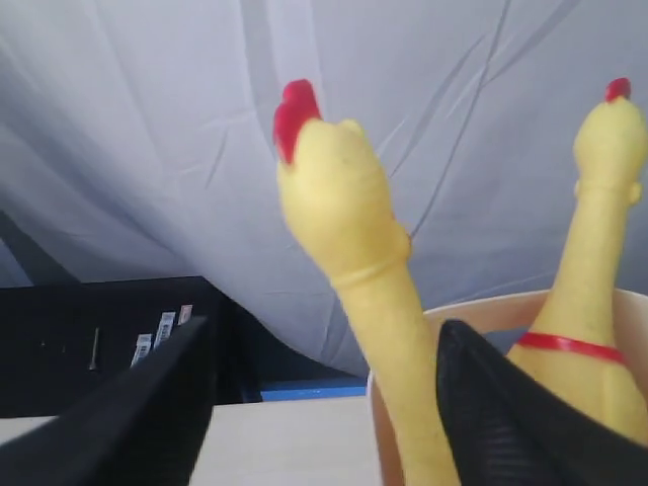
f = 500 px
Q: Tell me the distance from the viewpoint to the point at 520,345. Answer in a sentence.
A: The depth of the point at 520,345 is 9.9 in.
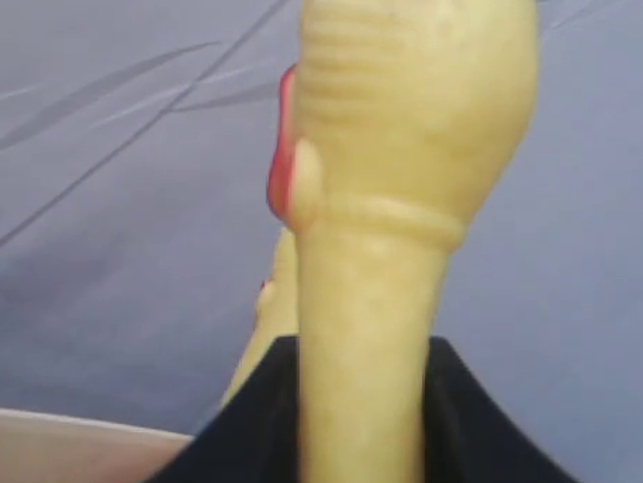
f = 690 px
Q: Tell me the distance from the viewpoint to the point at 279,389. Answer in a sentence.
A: The depth of the point at 279,389 is 3.8 in.
